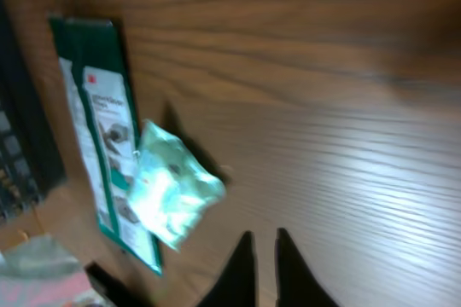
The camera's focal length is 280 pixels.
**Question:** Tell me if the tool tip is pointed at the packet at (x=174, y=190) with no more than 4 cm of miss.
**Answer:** no

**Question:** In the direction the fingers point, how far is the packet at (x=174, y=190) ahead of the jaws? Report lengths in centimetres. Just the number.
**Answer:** 11.0

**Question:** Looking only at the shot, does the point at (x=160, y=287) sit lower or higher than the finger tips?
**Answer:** lower

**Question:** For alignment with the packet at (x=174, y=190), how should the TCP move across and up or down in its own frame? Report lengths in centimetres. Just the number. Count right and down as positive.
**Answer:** -6.7, 4.5

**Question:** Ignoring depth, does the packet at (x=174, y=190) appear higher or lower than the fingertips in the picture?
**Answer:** higher

